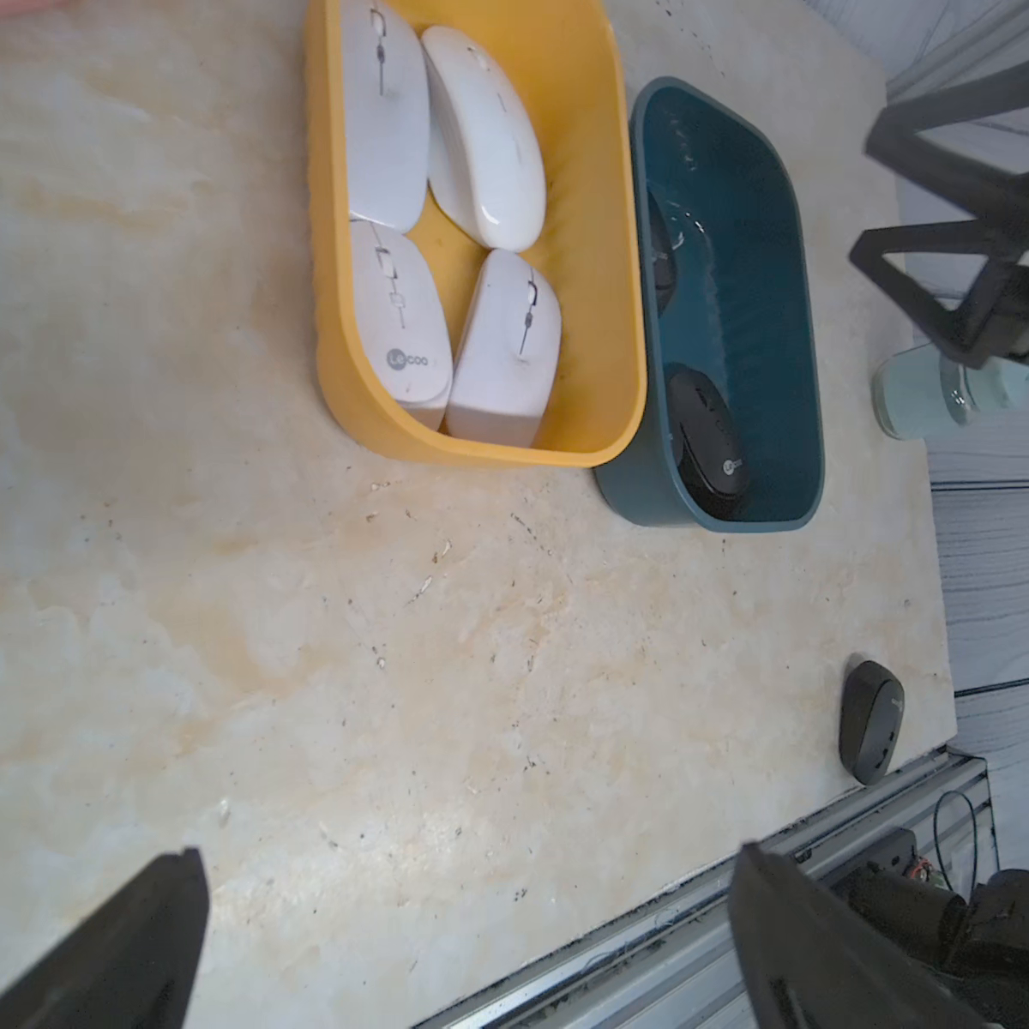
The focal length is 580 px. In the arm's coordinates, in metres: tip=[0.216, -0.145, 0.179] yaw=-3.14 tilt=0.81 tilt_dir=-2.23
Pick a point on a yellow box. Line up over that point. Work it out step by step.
Yellow box: at (549, 40)
Spot straight below the gripper: (226, 724)
Error right in the image: about 0.132 m
Error up in the image: about 0.321 m
Image right, in the arm's axes = (cos(yaw), sin(yaw)) = (cos(-3.14), sin(-3.14)) = (-1.000, -0.002)
Image up, in the arm's axes = (-sin(yaw), cos(yaw)) = (0.002, -1.000)
Move = error right * image right + error up * image up = 0.132 * (-1.000, -0.002) + 0.321 * (0.002, -1.000) = (-0.131, -0.321) m
New position = tip + move = (0.216, -0.145) + (-0.131, -0.321) = (0.085, -0.466) m
Length of the move = sqrt((-0.131)^2 + (-0.321)^2) = 0.347 m
Lined up before moving (within 0.02 m)? 0.347 >= 0.02, so no
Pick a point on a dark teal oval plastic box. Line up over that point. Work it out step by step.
Dark teal oval plastic box: at (732, 330)
Spot straight below the gripper: (226, 724)
Error right in the image: about 0.327 m
Error up in the image: about 0.234 m
Image right, in the arm's axes = (cos(yaw), sin(yaw)) = (cos(-3.14), sin(-3.14)) = (-1.000, -0.002)
Image up, in the arm's axes = (-sin(yaw), cos(yaw)) = (0.002, -1.000)
Move = error right * image right + error up * image up = 0.327 * (-1.000, -0.002) + 0.234 * (0.002, -1.000) = (-0.327, -0.235) m
New position = tip + move = (0.216, -0.145) + (-0.327, -0.235) = (-0.111, -0.380) m
Length of the move = sqrt((-0.327)^2 + (-0.235)^2) = 0.403 m
Lined up before moving (within 0.02 m)? 0.403 >= 0.02, so no
